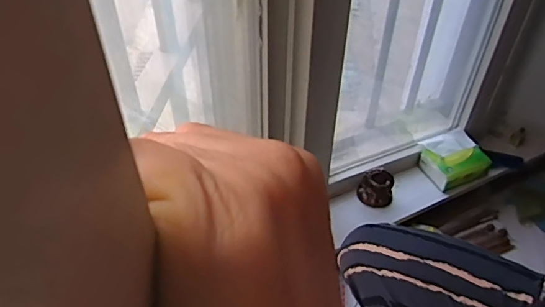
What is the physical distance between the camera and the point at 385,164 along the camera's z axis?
3.543 feet

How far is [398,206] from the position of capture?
104.5 cm

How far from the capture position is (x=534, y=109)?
1149 mm

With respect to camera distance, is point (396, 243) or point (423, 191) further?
point (423, 191)

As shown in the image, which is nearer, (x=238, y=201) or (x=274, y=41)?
(x=238, y=201)

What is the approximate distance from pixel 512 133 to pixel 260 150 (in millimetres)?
1231

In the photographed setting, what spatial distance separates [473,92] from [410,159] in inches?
9.45

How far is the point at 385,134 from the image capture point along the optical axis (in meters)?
1.186

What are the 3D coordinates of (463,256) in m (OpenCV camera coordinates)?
(0.271, 0.147, 0.663)

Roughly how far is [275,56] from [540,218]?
0.823 meters

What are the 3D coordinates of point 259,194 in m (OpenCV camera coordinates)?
(-0.003, 0.008, 0.095)

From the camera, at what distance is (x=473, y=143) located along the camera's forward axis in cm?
107.7

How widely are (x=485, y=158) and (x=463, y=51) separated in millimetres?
252

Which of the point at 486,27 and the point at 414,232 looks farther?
the point at 486,27

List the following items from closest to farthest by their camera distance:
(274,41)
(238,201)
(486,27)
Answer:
(238,201) < (274,41) < (486,27)

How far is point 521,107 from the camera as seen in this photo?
3.786 feet

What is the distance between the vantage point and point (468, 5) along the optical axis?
1.002m

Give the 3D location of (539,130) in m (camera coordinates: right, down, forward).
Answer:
(0.669, -0.057, 1.169)

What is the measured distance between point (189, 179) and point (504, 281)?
0.651 metres

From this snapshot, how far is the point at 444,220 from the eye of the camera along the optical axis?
107.8cm

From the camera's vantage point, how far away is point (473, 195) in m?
1.146

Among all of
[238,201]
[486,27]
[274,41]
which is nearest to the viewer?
[238,201]

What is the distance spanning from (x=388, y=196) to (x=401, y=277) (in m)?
0.371
